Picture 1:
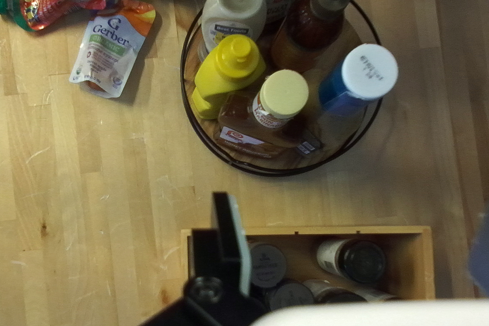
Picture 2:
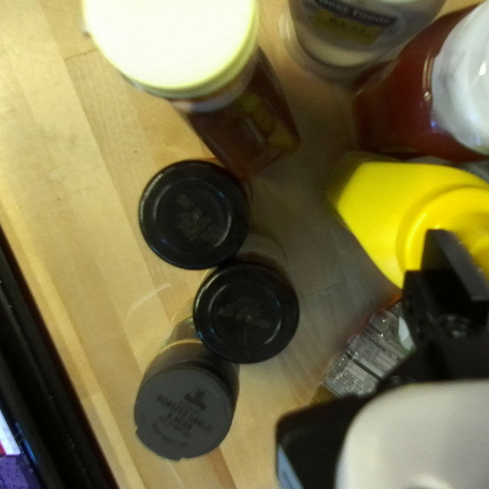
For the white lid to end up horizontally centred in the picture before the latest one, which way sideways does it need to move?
left

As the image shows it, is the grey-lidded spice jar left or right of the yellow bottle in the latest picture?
left

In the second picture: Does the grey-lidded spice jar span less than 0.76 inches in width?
no

